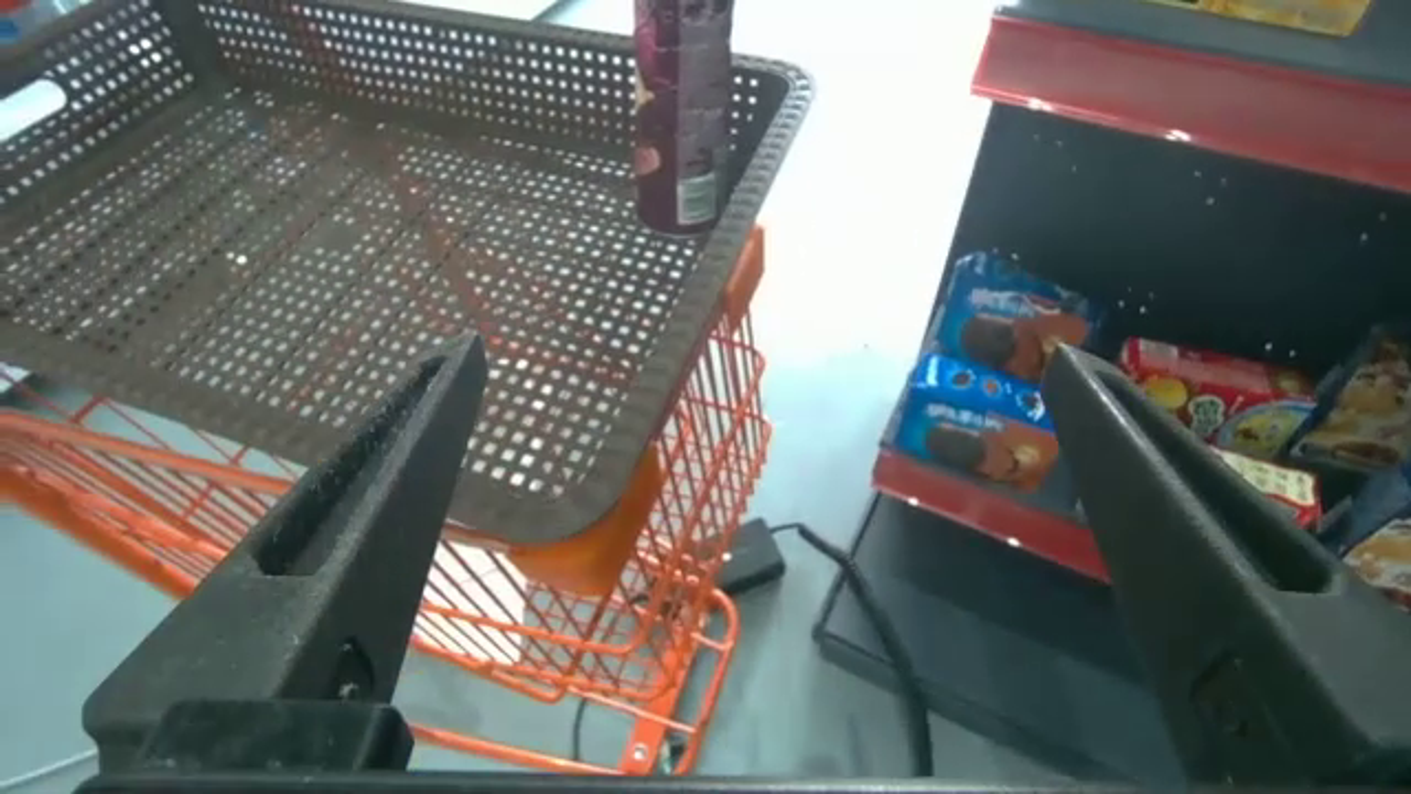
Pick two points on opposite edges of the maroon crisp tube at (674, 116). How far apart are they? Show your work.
Physical span ≈ 5.2 cm
Endpoints: (636, 116), (728, 116)
Apparent span = 728 - 636 = 92 px
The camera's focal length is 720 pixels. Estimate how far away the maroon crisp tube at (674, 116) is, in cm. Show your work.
Depth = focal length × physical span / apparent span = 720 × 5.2 / 92 = 40.7 cm
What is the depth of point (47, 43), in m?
0.506
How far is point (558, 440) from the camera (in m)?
0.376
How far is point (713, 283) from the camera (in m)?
0.338
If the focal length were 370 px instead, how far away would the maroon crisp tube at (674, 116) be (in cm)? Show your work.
Depth = focal length × physical span / apparent span = 370 × 5.2 / 92 = 20.9 cm
